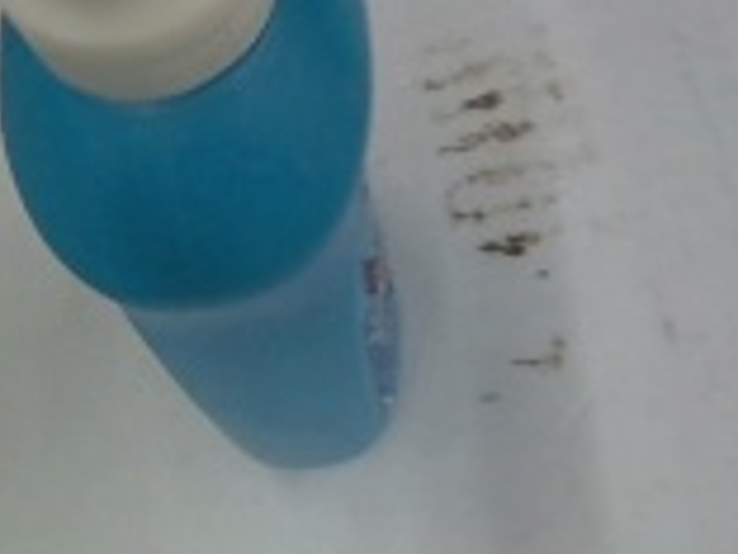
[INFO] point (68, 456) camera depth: 283 millimeters
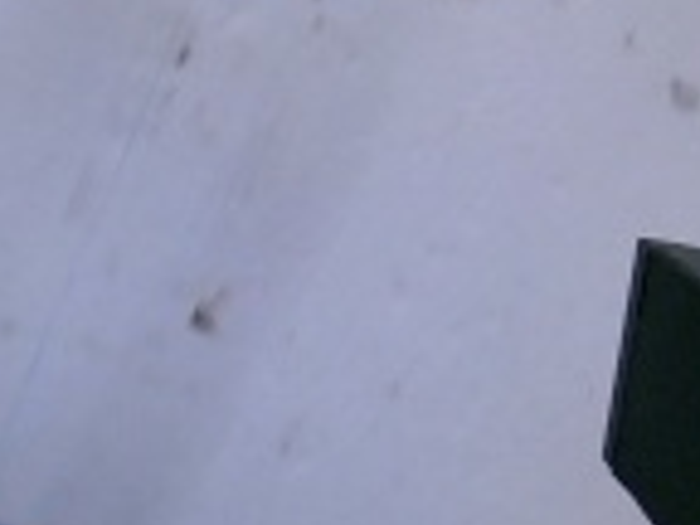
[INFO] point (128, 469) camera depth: 297 millimeters
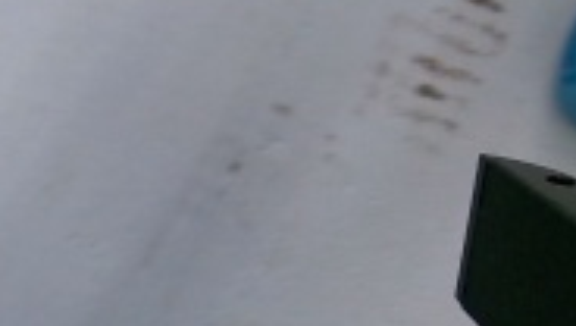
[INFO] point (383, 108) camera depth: 298 millimeters
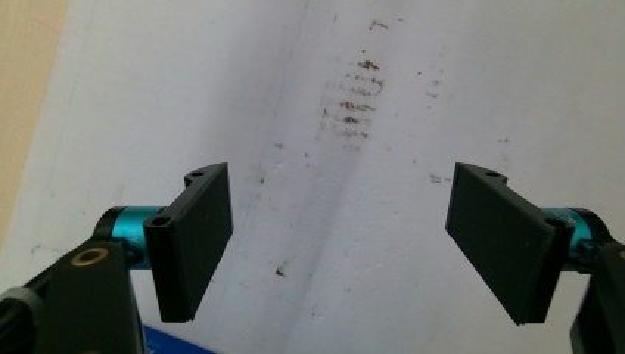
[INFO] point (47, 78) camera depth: 301 millimeters
